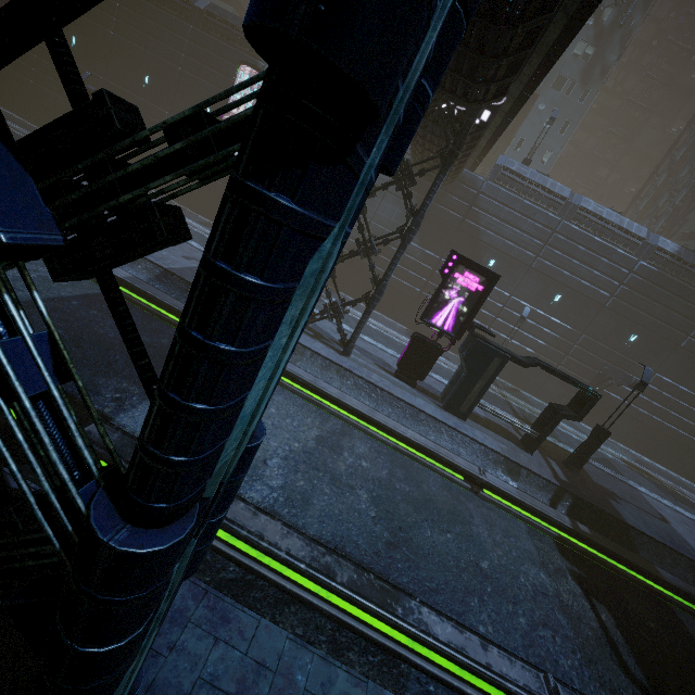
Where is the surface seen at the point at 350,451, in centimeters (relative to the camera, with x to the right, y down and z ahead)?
(9, 335, 1123)

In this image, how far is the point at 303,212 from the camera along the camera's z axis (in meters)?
1.05

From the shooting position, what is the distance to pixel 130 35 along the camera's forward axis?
26172mm

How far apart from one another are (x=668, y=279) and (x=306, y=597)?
100ft

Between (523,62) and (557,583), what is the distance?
49.1 feet

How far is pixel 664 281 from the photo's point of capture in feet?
79.3

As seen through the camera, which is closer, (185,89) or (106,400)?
(106,400)

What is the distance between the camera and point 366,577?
6551mm

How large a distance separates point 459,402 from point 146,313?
43.0 ft

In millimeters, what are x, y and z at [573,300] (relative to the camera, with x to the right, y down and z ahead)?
(16706, -3486, 25641)

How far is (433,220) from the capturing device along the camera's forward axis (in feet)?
85.1

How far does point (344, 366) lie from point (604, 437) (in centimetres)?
1195

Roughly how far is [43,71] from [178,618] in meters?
41.4

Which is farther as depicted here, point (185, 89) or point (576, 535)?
point (185, 89)

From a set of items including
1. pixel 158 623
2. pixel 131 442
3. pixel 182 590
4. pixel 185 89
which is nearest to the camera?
pixel 158 623

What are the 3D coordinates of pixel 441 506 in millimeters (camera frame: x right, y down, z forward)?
(2950, 4997, 10914)

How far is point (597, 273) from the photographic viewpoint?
81.3ft

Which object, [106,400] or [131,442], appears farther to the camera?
[106,400]

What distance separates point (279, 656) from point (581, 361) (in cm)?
2901

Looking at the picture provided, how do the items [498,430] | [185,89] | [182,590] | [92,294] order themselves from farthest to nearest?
[185,89] → [498,430] → [92,294] → [182,590]

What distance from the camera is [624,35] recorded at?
32062 millimetres

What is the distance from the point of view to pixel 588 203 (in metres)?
24.4

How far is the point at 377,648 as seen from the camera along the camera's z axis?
618 centimetres
